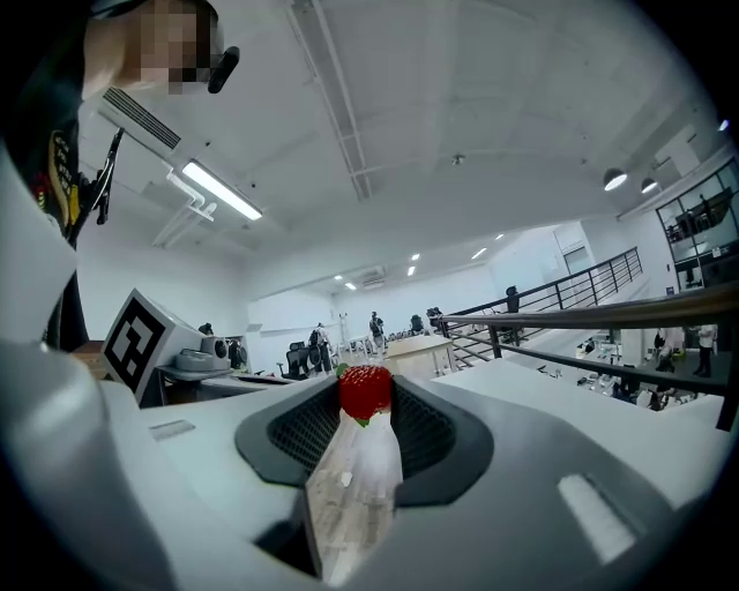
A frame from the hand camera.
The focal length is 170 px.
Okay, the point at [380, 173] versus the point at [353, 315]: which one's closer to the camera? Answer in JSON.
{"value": "point at [380, 173]"}
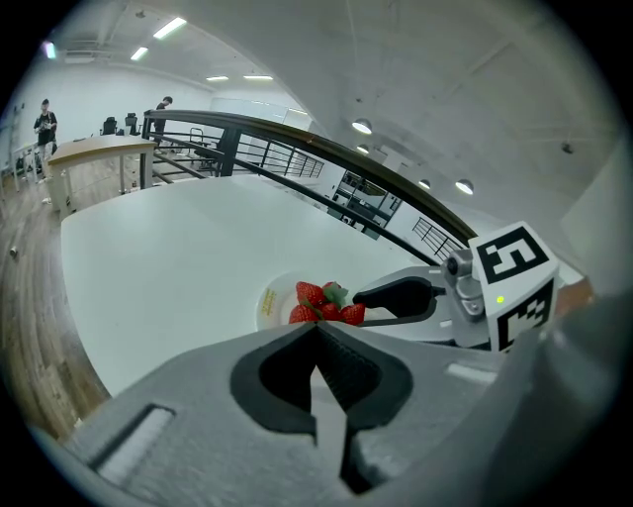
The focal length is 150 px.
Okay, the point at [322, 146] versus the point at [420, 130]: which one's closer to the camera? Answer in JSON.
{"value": "point at [322, 146]"}
